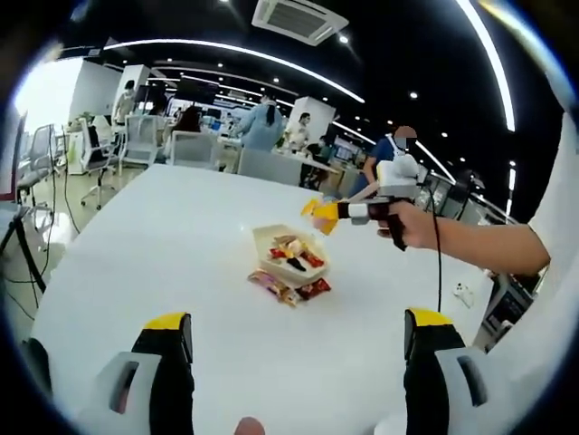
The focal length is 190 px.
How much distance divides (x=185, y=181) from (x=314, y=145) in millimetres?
3857

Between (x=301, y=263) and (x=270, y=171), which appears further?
(x=270, y=171)

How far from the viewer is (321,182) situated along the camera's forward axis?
4.182 metres

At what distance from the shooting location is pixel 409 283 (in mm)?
540

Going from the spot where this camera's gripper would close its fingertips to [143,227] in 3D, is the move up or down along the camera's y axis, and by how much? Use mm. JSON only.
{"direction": "up", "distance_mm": 43}

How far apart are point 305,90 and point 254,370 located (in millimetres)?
6072

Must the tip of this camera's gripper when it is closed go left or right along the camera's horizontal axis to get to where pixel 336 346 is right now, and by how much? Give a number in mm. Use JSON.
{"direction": "right", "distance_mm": 74}

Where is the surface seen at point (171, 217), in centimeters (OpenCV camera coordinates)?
(-34.0, -1.9, 45.2)

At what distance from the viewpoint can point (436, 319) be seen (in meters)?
0.077

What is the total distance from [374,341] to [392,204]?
26.0 centimetres

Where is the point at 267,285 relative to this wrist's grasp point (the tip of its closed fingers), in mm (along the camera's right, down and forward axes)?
(-50, 69, 230)

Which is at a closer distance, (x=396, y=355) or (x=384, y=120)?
(x=396, y=355)

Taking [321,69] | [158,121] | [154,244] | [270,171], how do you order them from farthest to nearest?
1. [321,69]
2. [158,121]
3. [270,171]
4. [154,244]

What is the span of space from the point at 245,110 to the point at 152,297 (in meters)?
7.092

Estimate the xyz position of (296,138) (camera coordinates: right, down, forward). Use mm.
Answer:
(37, -1708, 3568)

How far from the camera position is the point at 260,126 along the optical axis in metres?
1.556

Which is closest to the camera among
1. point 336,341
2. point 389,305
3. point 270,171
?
point 336,341

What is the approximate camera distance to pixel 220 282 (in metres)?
0.330

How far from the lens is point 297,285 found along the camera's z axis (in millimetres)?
377

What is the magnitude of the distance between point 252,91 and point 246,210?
6.715m

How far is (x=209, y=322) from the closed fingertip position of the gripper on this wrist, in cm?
20.3

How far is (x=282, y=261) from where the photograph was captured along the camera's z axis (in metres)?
0.444

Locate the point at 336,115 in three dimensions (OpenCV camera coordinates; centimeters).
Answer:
(137.5, -357.0, 551.3)

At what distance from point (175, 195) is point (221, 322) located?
501mm

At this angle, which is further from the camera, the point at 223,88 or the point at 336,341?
the point at 223,88

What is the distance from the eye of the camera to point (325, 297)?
0.385 m

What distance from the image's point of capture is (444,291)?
55.2 cm
